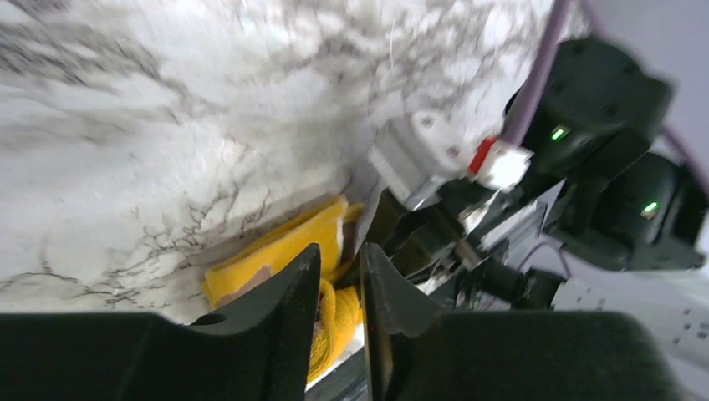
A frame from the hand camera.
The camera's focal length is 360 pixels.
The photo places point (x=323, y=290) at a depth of 10 inches.
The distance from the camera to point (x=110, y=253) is 7 inches.
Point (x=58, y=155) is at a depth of 6 inches.
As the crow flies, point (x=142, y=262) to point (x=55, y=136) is 3 inches.
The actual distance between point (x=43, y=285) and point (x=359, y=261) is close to 7 inches.
